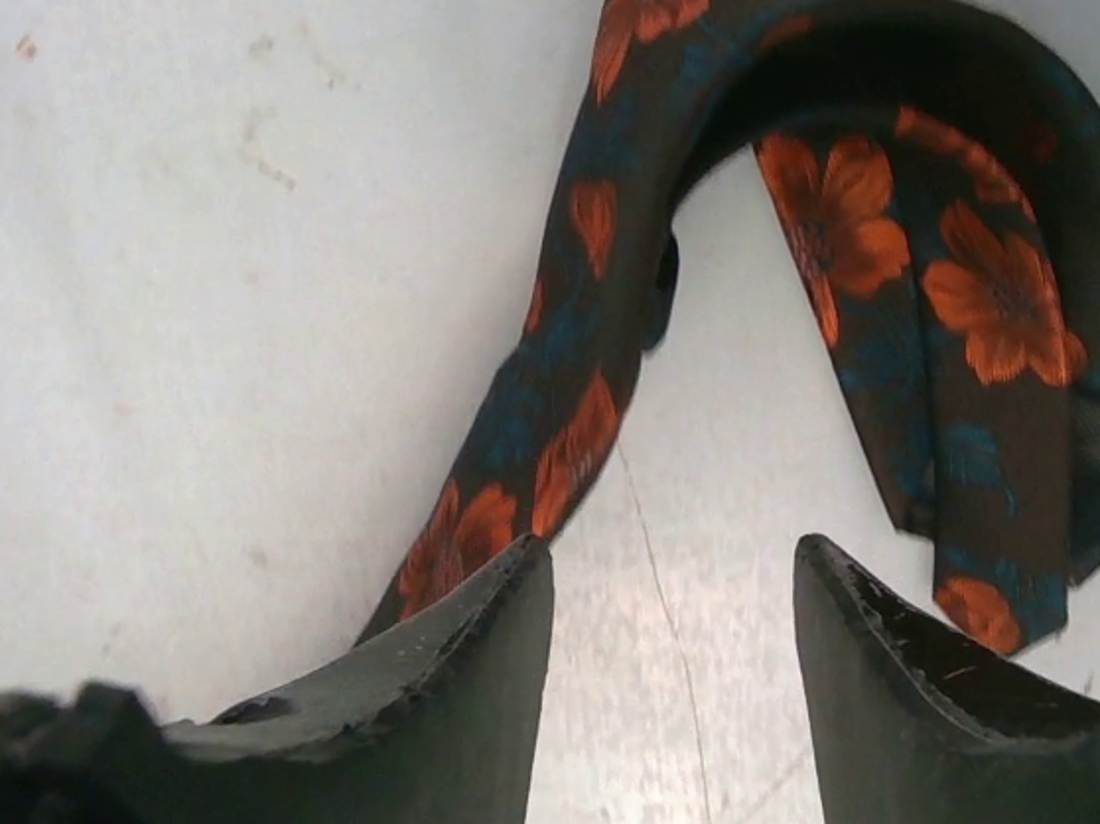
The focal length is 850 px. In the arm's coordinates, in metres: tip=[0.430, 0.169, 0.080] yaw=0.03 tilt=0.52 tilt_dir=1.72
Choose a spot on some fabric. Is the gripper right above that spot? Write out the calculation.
Fabric: at (925, 131)
Going straight down, the gripper lands at: (691, 413)
Error right in the image ≈ 0.050 m
Error up in the image ≈ 0.069 m
Image right, in the arm's axes = (cos(yaw), sin(yaw)) = (cos(0.03), sin(0.03)) = (1.000, 0.030)
Image up, in the arm's axes = (-sin(yaw), cos(yaw)) = (-0.030, 1.000)
Move = error right × image right + error up × image up = 0.050 × (1.000, 0.030) + 0.069 × (-0.030, 1.000) = (0.048, 0.071) m
New position = tip + move = (0.430, 0.169) + (0.048, 0.071) = (0.478, 0.240) m
Distance to move = √(0.048² + 0.071²) = 0.086 m
Lined up (within 0.02 m)? 0.086 ≥ 0.02, so no
